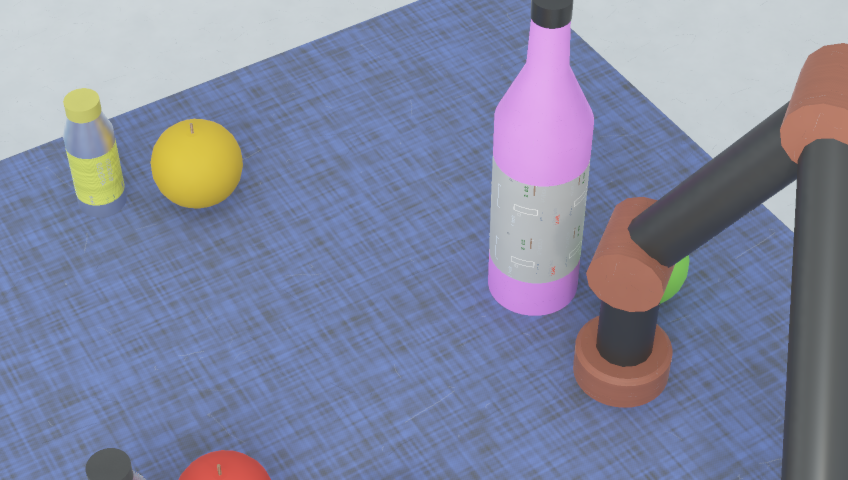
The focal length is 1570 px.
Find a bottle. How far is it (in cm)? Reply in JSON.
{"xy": [92, 155], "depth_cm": 133.5}
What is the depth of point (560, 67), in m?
1.15
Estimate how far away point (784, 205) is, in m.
2.44
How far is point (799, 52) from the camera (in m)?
2.69
